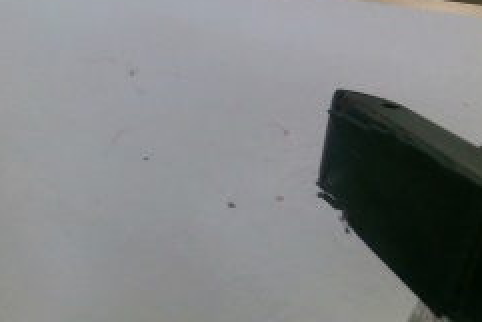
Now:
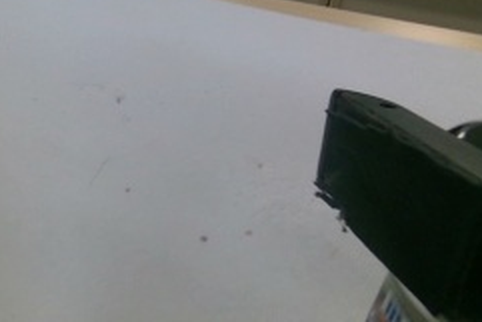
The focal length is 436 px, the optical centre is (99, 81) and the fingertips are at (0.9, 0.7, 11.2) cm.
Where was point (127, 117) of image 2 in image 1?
[141, 89]
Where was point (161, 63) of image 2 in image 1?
[174, 37]
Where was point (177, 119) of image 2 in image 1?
[193, 89]
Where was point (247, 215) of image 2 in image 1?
[275, 180]
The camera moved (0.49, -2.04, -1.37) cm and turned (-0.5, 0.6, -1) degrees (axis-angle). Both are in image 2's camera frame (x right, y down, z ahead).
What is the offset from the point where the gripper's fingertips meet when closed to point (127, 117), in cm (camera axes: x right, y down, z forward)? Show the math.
Same point in image 1: (141, 89)
Lens distortion: small
Corrected for the turn = (141, 89) rotated by (0.5, -0.6, 1) degrees = (136, 86)
Parallax in y = 86 − 117 = -31 px
Pixels from centre = 86 − 81 = 5 px
Depth = (focal length × move down − pixels from centre × move ahead) ÷ parallax = (436 × (-2.04) − 5 × (-1.37)) ÷ (-31) = (-889.44 − (-6.85)) ÷ (-31) = -882.59 ÷ (-31) = 28.5 cm
Right of the camera = (x − centre x) × depth ÷ focal length = (127 − 99) × 28.5 ÷ 436 = 1.8 cm
Down from the camera = (y − centre y) × depth ÷ focal length = (117 − 81) × 28.5 ÷ 436 = 2.4 cm
Offset = (right, down, depth) − fingertips = (1.8, 2.4, 28.5) − (0.9, 0.7, 11.2) = (0.9, 1.7, 17.3) cm
Is that point where the fingertips would close? no
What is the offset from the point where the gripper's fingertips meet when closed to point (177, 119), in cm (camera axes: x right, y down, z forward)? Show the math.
Same point in image 1: (193, 89)
Lens distortion: small
Corrected for the turn = (193, 89) rotated by (0.5, -0.6, 1) degrees = (188, 87)
Parallax in y = 87 − 119 = -32 px
Pixels from centre = 87 − 81 = 6 px
Depth = (focal length × move down − pixels from centre × move ahead) ÷ parallax = (436 × (-2.04) − 6 × (-1.37)) ÷ (-32) = (-889.44 − (-8.22)) ÷ (-32) = -881.22 ÷ (-32) = 27.5 cm
Right of the camera = (x − centre x) × depth ÷ focal length = (177 − 99) × 27.5 ÷ 436 = 4.9 cm
Down from the camera = (y − centre y) × depth ÷ focal length = (119 − 81) × 27.5 ÷ 436 = 2.4 cm
Offset = (right, down, depth) − fingertips = (4.9, 2.4, 27.5) − (0.9, 0.7, 11.2) = (4.0, 1.7, 16.3) cm
Is that point where the fingertips would close? no
